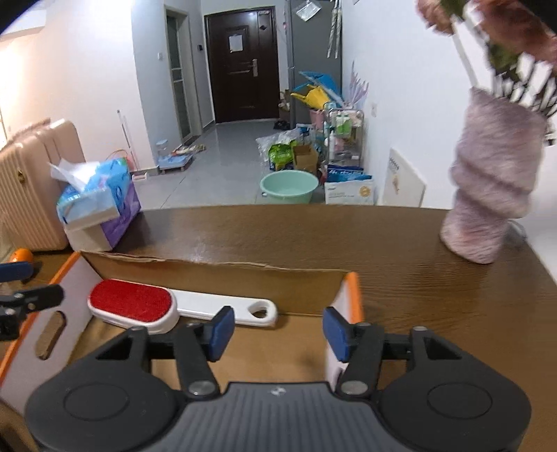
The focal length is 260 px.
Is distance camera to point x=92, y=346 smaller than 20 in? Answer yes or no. yes
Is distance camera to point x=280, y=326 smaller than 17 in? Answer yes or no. yes
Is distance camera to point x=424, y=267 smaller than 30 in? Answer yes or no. yes
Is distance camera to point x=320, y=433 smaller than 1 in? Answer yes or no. no
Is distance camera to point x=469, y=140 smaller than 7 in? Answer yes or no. no
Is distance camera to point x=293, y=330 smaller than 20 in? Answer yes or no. yes
